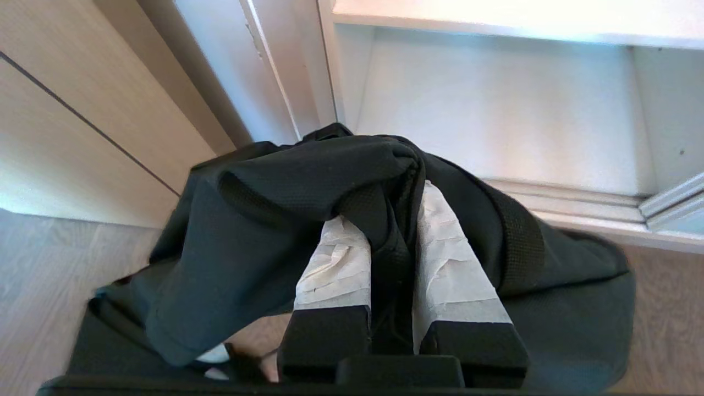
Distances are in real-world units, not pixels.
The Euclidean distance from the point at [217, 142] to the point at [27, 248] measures 879 millimetres.
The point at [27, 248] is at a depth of 982 millimetres.
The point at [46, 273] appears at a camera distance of 950 millimetres.
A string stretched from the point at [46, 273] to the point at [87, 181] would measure 469 millimetres.
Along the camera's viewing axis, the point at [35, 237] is 993 millimetres out.
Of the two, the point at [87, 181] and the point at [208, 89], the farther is the point at [87, 181].
